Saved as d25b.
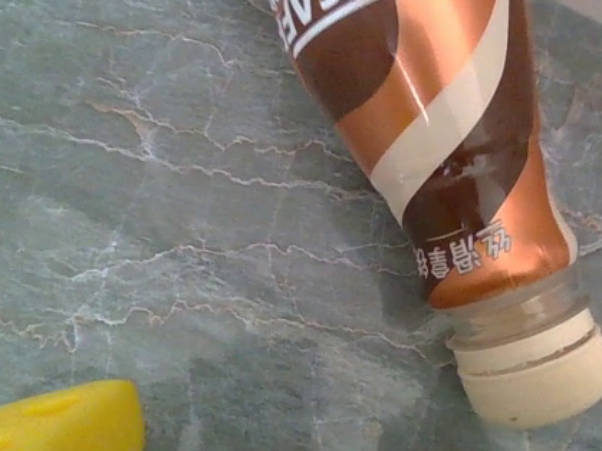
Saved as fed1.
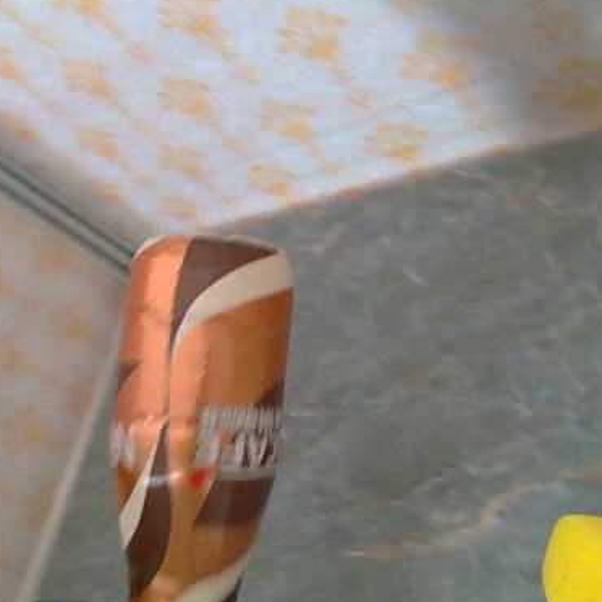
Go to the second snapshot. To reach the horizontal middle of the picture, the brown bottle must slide right.
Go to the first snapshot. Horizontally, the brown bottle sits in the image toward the right.
